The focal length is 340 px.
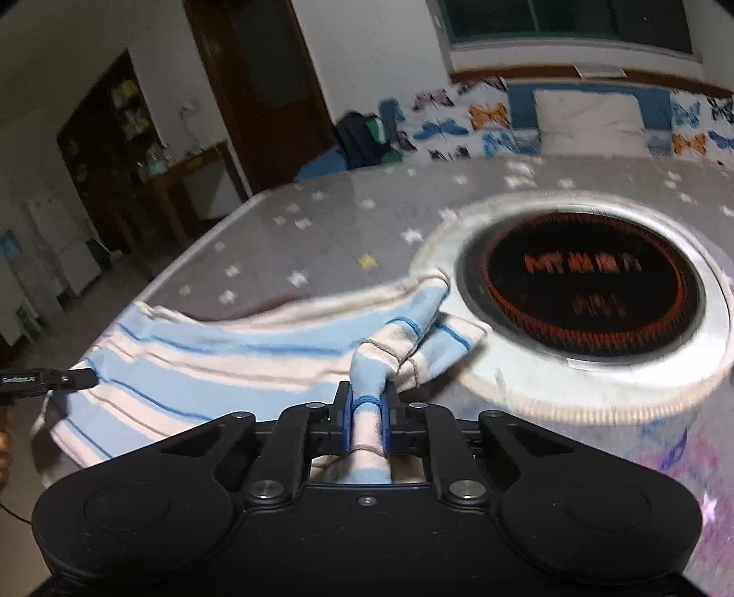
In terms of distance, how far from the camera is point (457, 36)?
175.3 centimetres

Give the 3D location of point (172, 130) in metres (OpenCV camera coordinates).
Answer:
(-1.583, -1.416, 2.149)

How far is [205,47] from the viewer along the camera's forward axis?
1823 mm

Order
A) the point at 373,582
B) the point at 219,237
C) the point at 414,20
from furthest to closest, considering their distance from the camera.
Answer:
1. the point at 414,20
2. the point at 219,237
3. the point at 373,582

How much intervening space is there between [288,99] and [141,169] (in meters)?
1.307

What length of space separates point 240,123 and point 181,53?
31.66 inches

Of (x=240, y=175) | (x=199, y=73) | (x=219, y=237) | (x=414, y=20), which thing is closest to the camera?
(x=219, y=237)

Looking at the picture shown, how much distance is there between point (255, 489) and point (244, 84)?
2783 mm

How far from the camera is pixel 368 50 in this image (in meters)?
1.578

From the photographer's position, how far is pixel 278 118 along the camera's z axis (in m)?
2.156

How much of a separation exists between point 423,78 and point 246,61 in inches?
53.63

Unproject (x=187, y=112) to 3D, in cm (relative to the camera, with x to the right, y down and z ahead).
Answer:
(-139.2, -149.0, 203.8)

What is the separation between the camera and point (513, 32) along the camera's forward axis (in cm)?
159.2

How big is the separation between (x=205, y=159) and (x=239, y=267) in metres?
2.333

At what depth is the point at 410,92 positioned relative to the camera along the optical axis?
1.688 meters

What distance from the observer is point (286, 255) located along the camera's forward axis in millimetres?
467

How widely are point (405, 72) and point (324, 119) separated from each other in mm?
706

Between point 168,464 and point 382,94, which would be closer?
point 168,464

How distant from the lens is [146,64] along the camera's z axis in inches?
71.06

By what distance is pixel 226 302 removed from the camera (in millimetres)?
391

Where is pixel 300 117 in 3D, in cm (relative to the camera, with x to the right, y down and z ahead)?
(-48.1, -133.2, 211.0)

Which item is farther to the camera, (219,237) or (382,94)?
(382,94)
